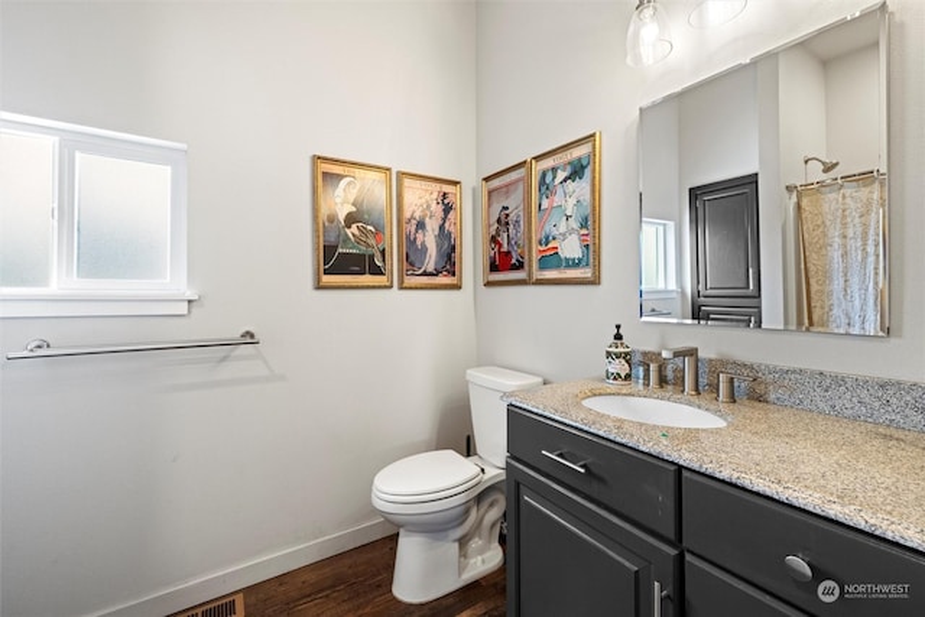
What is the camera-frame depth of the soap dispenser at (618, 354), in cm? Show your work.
Opposite edges: (618, 323), (618, 384)
Real size parallel to the image plane ≈ 20.9 cm
Size in pixels = 384 - 323 = 61 px
Focal length ≈ 400 px
Distance = focal length · real size / size in pixels = 400 · 20.9 / 61 = 137.0 cm
